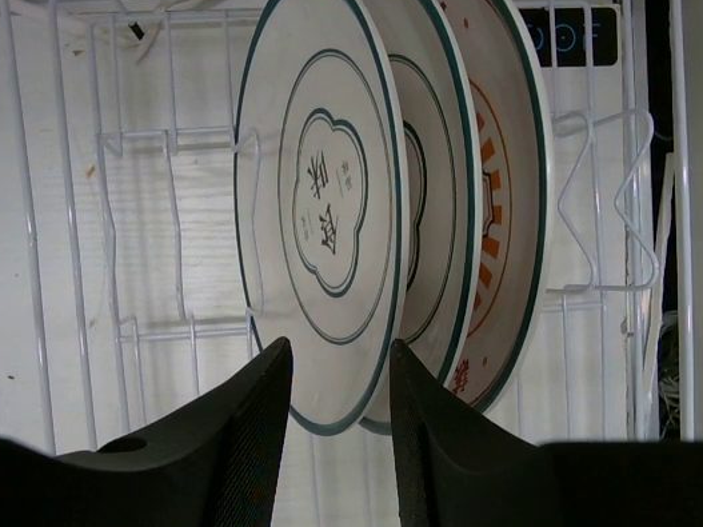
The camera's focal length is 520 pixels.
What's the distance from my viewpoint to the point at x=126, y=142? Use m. 0.310 m
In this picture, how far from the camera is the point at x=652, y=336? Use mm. 320 mm
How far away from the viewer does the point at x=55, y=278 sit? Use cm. 31.0 cm
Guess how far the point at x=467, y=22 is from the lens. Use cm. 16.1 cm
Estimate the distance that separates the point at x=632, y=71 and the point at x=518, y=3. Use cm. 8.1 cm
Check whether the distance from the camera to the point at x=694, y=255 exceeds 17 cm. yes
